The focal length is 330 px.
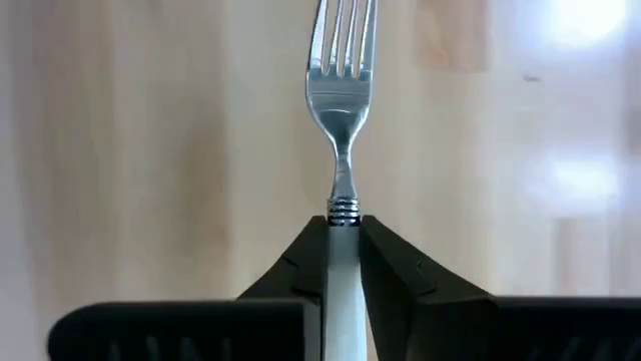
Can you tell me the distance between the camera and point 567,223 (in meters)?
0.181

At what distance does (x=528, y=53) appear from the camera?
17.3 centimetres

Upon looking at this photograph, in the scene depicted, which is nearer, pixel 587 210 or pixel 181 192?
pixel 181 192

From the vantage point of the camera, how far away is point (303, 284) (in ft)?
0.206

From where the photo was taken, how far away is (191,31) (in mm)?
133

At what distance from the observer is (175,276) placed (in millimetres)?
133

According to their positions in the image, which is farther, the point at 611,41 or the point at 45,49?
the point at 611,41

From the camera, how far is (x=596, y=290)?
0.186 m

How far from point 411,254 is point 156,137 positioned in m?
0.108

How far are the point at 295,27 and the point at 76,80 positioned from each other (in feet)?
0.296

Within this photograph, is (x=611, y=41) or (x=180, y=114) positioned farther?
(x=611, y=41)

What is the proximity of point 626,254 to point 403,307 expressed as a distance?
20.8 centimetres

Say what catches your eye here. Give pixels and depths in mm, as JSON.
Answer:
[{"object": "ringed metal collar", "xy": [342, 210], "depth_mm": 100}]

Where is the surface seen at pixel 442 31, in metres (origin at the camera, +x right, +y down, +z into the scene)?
(0.061, -0.072, 0.160)

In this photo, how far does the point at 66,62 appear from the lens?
12.3 cm

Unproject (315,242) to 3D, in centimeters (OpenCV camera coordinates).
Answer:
(-0.1, 1.7, 8.4)

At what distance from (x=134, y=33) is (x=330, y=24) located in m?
0.079

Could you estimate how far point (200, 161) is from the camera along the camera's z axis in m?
0.135
